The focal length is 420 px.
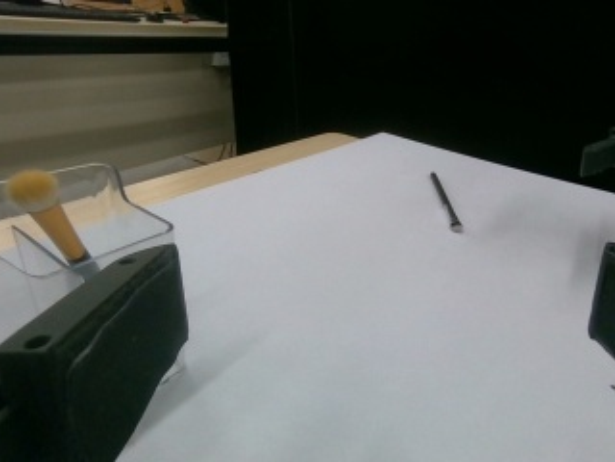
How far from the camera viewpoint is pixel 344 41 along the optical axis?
140.9 cm

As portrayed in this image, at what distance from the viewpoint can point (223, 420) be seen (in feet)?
0.677

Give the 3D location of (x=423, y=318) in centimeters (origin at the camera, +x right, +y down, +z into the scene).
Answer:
(8.1, 6.0, 28.2)

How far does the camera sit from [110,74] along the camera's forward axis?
4.890ft

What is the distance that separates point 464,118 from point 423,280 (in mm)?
1027

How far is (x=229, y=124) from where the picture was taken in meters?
1.985

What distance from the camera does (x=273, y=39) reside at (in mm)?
1395

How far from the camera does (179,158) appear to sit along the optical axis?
203.5 centimetres

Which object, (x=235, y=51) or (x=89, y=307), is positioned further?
(x=235, y=51)

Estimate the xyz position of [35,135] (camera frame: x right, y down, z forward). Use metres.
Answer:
(-0.848, -0.299, 1.385)

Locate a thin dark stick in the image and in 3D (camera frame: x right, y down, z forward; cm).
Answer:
[444,203], at (15.1, -3.1, 44.6)

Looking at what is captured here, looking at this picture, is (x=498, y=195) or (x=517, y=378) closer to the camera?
(x=517, y=378)

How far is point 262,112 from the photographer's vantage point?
1502mm

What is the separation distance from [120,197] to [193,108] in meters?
1.711

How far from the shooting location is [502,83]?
1094 mm

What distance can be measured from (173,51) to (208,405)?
117.7cm

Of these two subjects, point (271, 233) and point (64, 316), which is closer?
point (64, 316)

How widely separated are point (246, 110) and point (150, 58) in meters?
0.438
